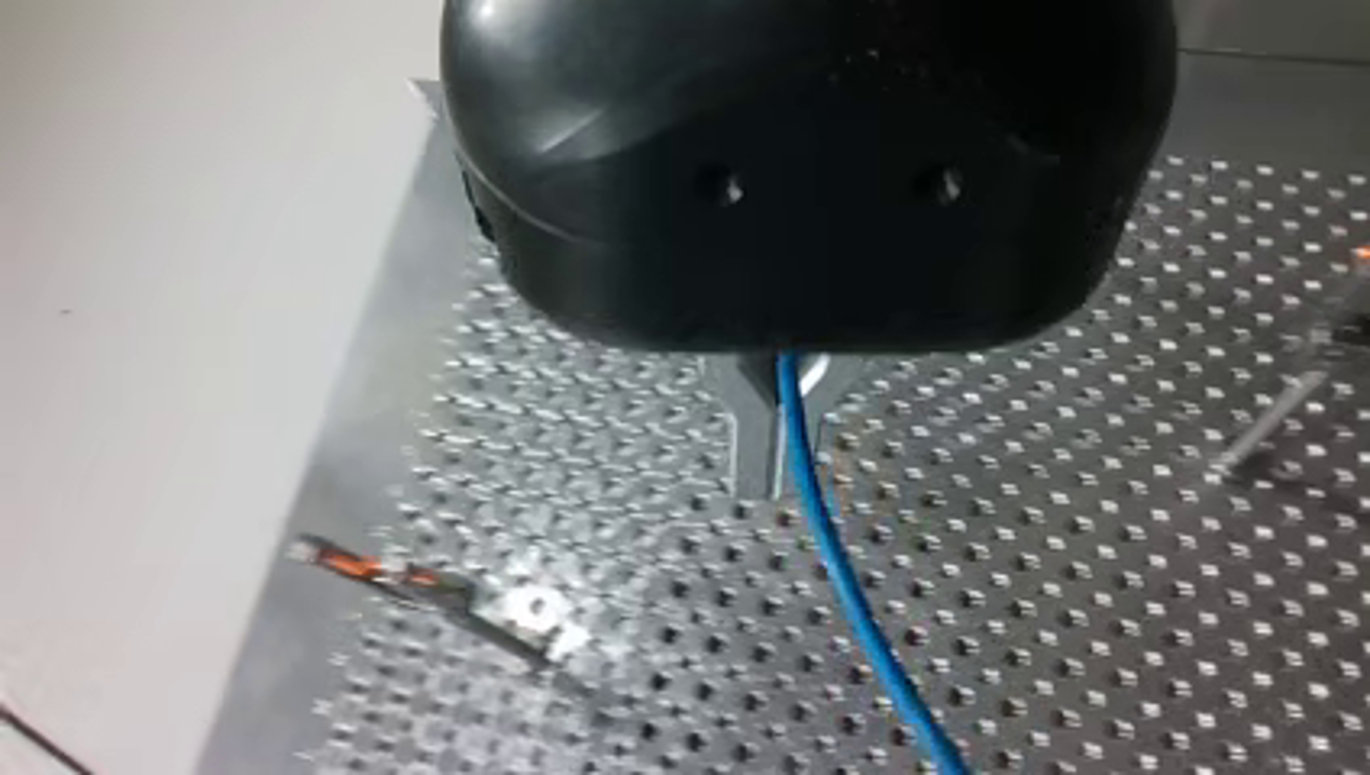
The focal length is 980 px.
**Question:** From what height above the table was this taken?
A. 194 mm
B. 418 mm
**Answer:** B

